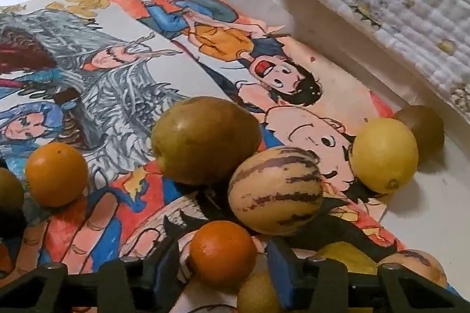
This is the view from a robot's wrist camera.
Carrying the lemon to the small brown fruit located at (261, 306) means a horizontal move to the left in the frame.
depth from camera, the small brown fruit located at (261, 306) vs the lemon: closer
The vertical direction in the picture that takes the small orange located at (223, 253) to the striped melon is up.
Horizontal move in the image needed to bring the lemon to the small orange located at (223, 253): left.
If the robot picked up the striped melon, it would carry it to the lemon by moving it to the right in the frame.
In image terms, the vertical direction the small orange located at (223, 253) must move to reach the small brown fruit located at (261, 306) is down.
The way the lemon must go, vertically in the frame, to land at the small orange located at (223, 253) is down.
